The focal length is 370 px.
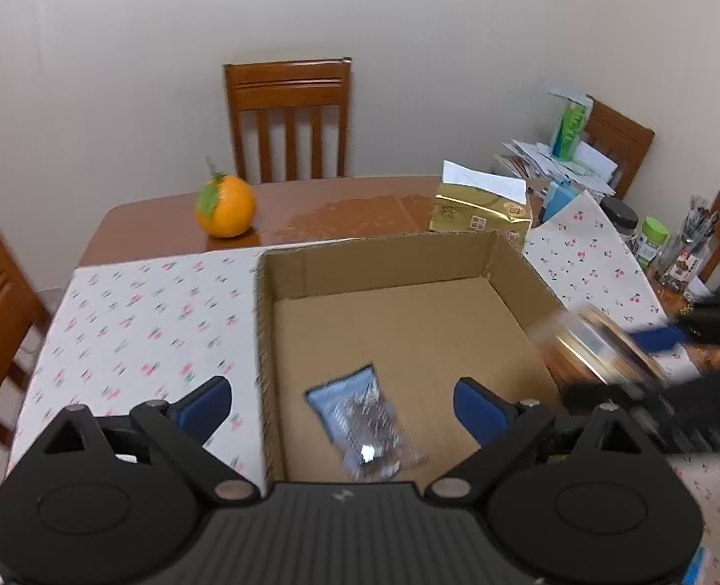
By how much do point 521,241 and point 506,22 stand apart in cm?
107.0

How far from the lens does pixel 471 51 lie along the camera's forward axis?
103.4cm

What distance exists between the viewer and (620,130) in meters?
1.038

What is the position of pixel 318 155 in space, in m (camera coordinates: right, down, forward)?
(-0.130, -0.439, 1.122)

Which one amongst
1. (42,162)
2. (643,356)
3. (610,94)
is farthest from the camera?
(610,94)

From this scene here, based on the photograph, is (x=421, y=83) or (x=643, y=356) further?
(x=421, y=83)

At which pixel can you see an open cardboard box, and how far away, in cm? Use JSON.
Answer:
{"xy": [520, 262], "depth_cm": 34.3}

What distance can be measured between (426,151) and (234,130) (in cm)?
68.3

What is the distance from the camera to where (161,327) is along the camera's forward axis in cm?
33.6

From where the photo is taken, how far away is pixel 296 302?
361 mm

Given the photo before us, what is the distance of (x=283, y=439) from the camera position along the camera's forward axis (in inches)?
9.73

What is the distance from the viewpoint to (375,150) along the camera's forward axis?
48.74 inches

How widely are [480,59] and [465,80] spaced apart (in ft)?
0.340

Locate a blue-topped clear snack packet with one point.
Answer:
(362, 422)

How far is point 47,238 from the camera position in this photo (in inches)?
43.03

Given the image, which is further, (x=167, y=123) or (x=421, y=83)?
(x=421, y=83)

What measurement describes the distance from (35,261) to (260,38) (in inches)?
51.47

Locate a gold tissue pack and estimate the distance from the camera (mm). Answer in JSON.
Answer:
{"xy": [480, 212], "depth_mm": 446}

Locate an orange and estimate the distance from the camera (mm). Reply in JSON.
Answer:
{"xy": [225, 206], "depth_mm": 415}

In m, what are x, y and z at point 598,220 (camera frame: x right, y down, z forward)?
(0.353, -0.106, 0.453)

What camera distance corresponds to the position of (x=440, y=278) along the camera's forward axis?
15.63 inches
